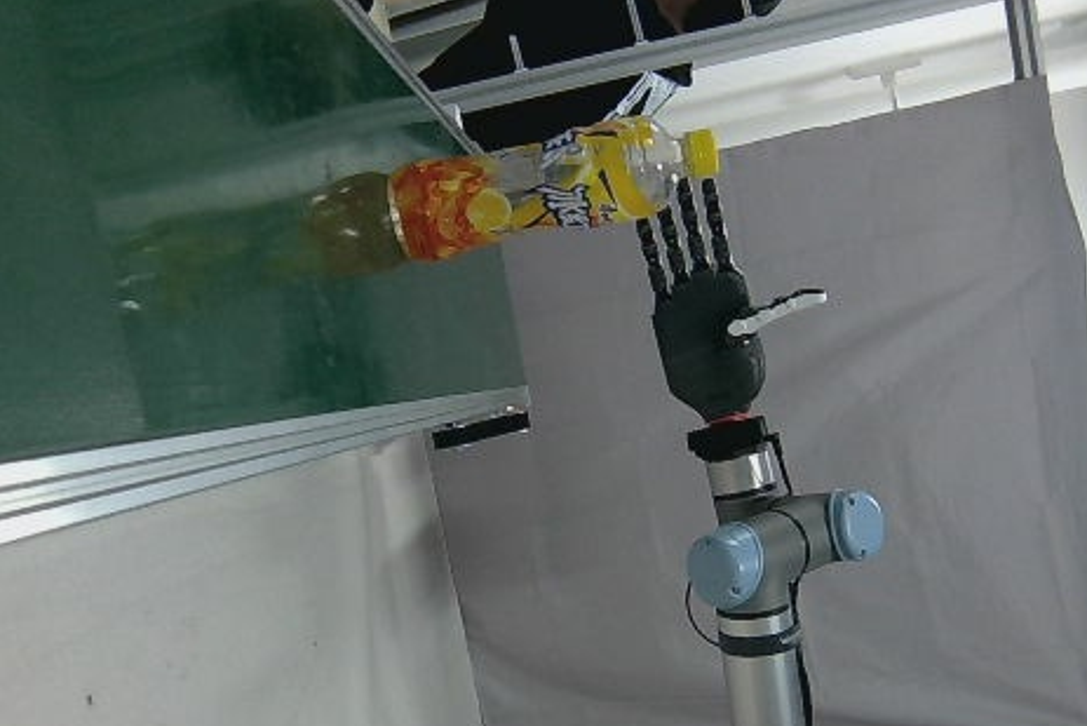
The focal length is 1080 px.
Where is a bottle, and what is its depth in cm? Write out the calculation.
Location: (611, 172)
Edges: (504, 151), (520, 231)
Span in the image = √((520 - 504)² + (231 - 151)²) = 82 px
Physical span ≈ 5.5 cm
Distance from the camera = focal length × physical span / span in the image = 1080 × 5.5 / 82 = 72.4 cm
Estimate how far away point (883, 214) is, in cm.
146.8
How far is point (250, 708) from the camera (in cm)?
82.8
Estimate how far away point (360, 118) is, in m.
0.672
